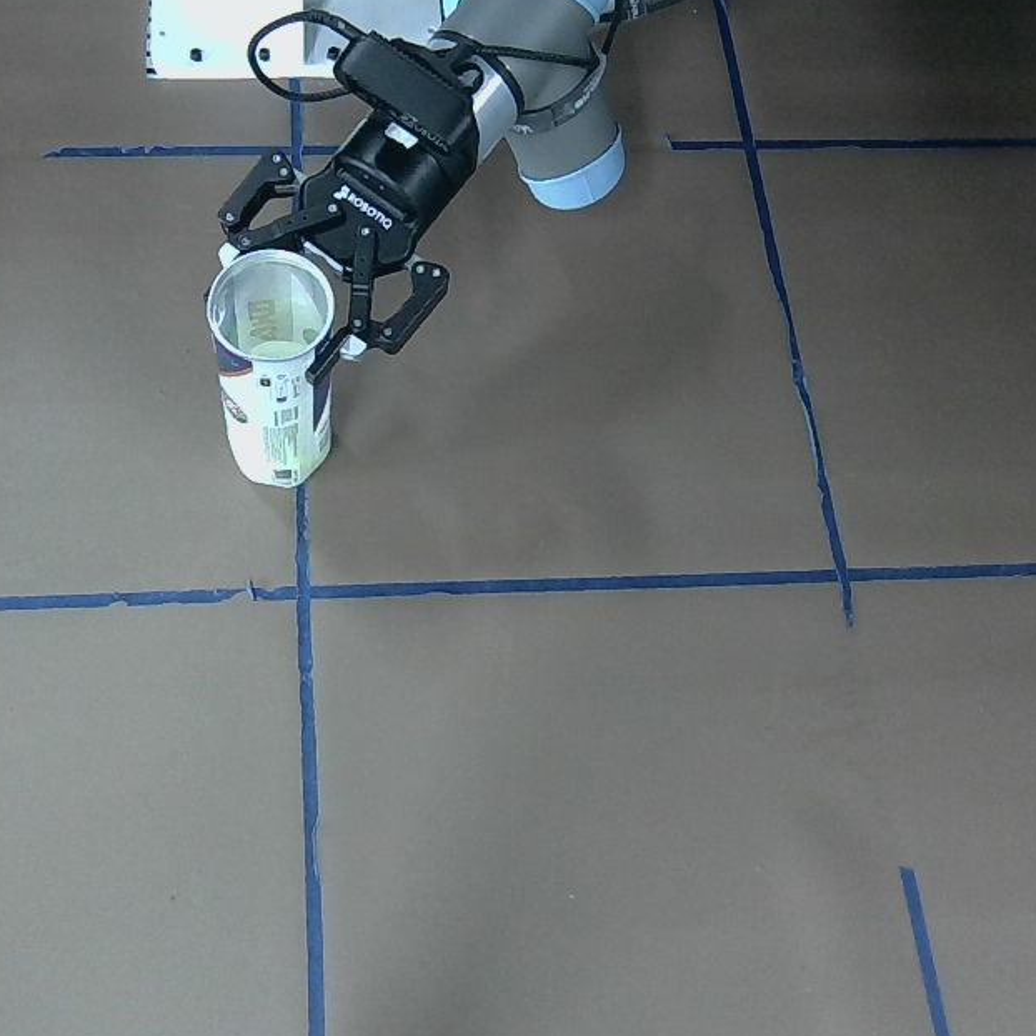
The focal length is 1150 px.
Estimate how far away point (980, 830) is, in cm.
78.3
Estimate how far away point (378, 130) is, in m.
0.70
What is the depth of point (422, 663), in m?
0.82
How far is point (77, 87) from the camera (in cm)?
101.3
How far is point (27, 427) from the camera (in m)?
0.88
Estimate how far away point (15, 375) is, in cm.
89.5
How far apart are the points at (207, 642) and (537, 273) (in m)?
0.41
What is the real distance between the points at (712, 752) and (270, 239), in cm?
46.4
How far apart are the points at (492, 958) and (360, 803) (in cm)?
12.9
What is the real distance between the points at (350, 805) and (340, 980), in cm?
10.8
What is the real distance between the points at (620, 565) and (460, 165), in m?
0.32
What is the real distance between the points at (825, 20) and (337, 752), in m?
0.81
